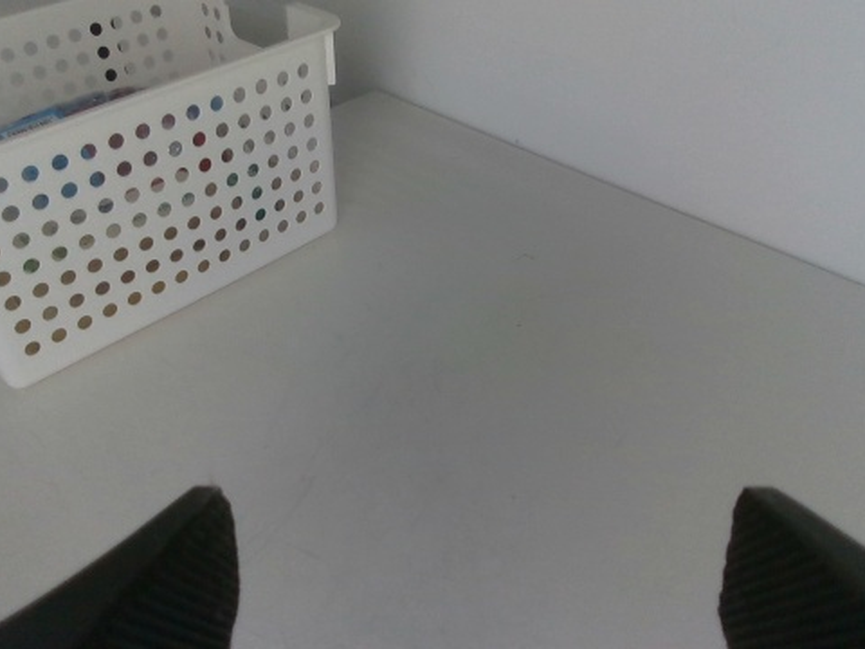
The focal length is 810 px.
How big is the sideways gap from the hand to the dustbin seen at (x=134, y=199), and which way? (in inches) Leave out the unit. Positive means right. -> -6.9
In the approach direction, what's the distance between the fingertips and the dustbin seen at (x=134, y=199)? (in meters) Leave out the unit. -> 0.342
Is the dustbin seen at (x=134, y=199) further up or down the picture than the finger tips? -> up
